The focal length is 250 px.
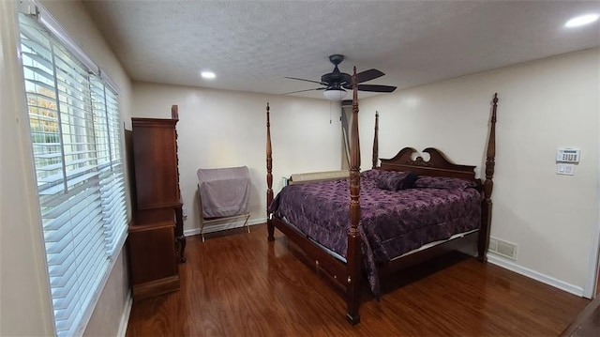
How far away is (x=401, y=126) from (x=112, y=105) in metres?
3.92

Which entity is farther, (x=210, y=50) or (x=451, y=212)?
(x=451, y=212)

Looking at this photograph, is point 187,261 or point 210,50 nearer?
point 210,50

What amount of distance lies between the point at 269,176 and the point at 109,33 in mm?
2379

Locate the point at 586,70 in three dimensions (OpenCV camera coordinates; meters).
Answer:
(2.69, -0.91, 2.37)

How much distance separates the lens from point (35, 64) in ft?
3.18

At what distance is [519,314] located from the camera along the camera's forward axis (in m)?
2.18

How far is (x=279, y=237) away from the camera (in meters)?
3.91

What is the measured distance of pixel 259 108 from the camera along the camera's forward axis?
4426 millimetres

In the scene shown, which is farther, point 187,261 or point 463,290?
point 187,261

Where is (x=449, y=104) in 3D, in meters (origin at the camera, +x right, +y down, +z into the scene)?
(2.08, -0.88, 3.51)

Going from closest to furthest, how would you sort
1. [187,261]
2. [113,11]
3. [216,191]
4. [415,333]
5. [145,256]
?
[113,11] < [415,333] < [145,256] < [187,261] < [216,191]

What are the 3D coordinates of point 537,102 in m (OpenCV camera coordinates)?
(2.55, -0.70, 2.71)

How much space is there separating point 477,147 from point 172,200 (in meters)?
3.77

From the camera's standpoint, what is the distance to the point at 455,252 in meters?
3.42

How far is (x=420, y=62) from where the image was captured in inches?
107

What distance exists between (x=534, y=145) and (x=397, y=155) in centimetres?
177

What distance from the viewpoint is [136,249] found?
2328 millimetres

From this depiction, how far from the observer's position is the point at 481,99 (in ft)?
10.4

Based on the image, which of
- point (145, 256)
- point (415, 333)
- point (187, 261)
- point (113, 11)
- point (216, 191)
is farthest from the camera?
point (216, 191)

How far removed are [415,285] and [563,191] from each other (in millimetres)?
1762

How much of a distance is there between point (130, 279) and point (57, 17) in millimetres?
2213

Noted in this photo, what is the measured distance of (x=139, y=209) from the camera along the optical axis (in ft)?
8.93
